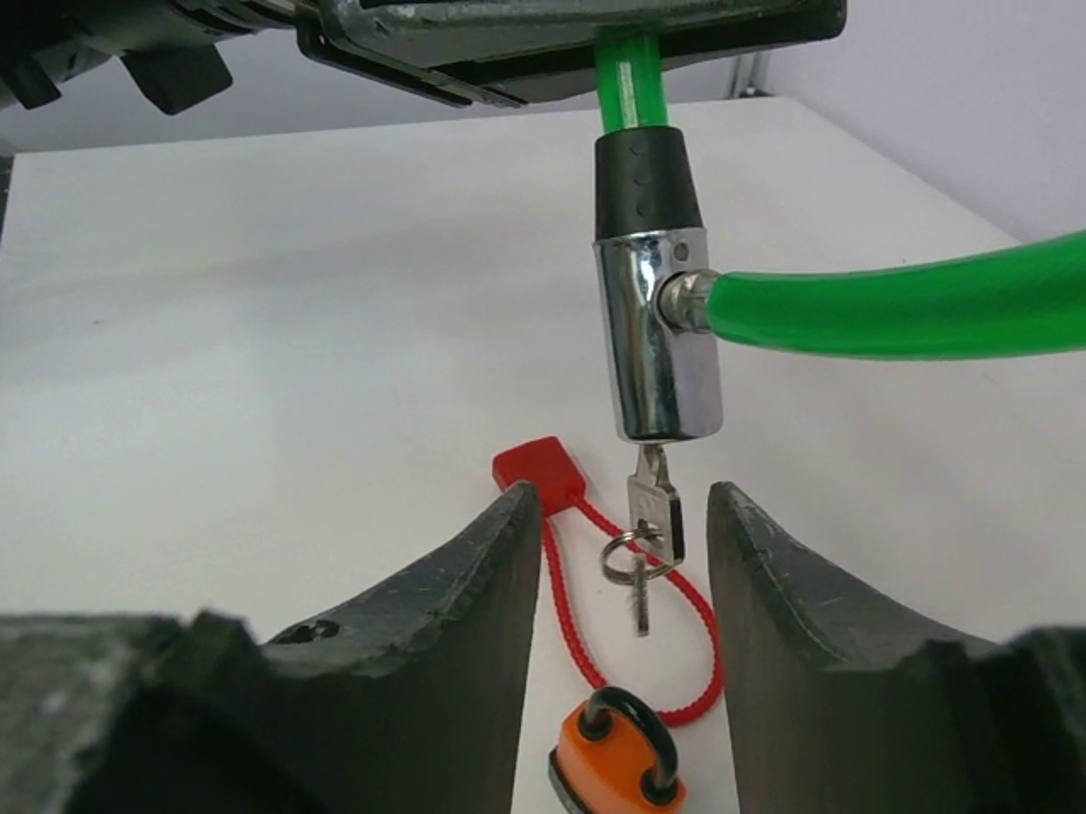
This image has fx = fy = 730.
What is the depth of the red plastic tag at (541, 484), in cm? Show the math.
Real size ~ 3.5 cm
Opposite edges: (521, 444), (556, 512)
Size in pixels = sqrt((556 - 521)**2 + (512 - 444)**2) = 76 px
Depth = focal length * real size / size in pixels = 730 * 3.5 / 76 = 33.6 cm
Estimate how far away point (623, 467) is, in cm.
36.1
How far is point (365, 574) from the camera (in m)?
0.299
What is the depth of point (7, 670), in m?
0.034
